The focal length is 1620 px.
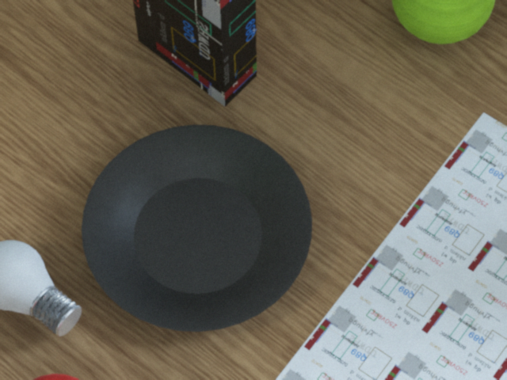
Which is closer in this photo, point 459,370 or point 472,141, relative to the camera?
point 459,370

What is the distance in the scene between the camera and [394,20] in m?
1.253

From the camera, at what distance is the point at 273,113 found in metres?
1.215

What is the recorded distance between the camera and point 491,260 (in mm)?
1157

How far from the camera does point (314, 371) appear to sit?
1.120 m

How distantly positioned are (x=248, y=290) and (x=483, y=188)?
0.192 m

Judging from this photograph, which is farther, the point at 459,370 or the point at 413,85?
the point at 413,85

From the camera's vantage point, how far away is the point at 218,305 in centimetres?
113.2

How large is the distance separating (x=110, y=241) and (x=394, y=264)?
20.4cm

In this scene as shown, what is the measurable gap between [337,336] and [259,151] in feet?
0.490

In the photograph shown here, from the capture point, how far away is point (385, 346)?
3.700ft

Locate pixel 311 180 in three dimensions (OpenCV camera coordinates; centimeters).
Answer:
(4.3, -0.7, 118.9)

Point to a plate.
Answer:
(196,228)

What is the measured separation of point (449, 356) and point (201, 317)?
0.174m

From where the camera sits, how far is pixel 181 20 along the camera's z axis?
1160 millimetres

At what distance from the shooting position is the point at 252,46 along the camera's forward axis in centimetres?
118.6

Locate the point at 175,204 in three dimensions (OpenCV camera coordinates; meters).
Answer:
(-0.057, 0.011, 1.176)
